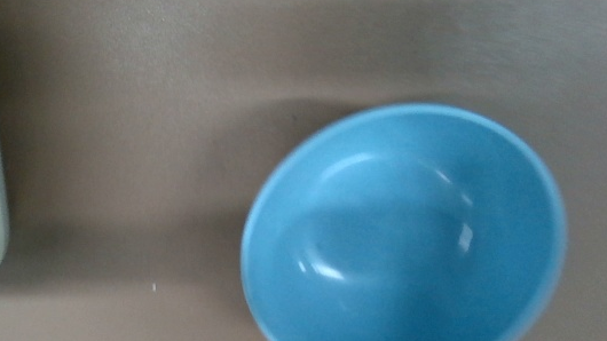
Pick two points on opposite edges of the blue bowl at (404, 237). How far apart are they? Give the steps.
Actual size ≈ 14.4 cm
Edges: (242, 247), (565, 247)
Apparent size = 565 - 242 = 323 px
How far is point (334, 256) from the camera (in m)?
0.237
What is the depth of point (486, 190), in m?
0.211
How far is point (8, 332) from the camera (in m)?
0.270
